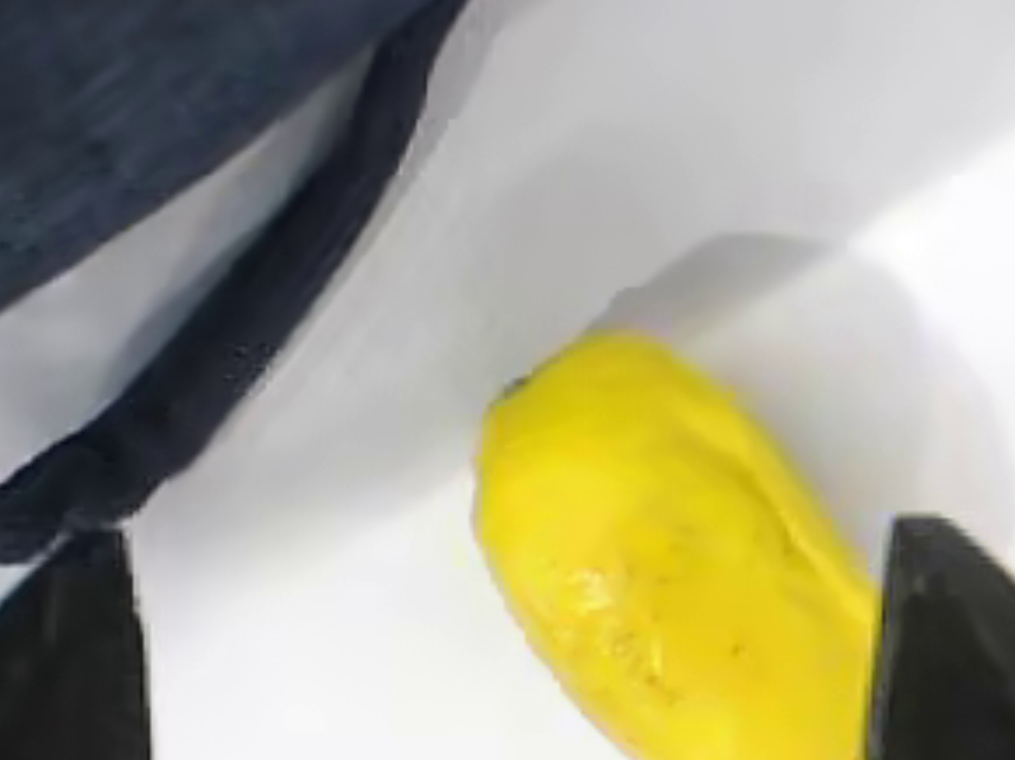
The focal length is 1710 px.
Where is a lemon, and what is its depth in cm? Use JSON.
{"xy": [680, 579], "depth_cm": 22.8}
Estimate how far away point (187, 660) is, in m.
0.289
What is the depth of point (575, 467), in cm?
23.4
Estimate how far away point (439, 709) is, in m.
0.279
